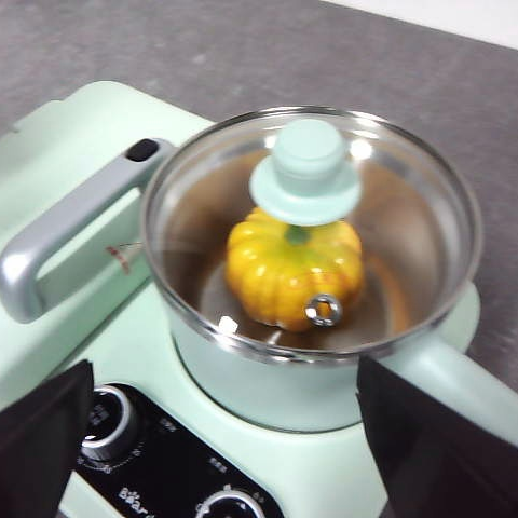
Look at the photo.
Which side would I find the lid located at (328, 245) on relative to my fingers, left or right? right
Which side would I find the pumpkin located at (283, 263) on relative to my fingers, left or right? right
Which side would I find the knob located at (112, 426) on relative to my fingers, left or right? left
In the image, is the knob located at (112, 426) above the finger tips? no
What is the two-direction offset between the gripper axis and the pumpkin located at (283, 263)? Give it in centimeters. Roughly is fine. right 3 cm, down 3 cm
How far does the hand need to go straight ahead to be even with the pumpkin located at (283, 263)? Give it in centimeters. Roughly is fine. about 14 cm
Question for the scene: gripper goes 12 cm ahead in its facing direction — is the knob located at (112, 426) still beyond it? no
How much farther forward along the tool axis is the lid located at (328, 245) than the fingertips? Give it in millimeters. about 150 mm
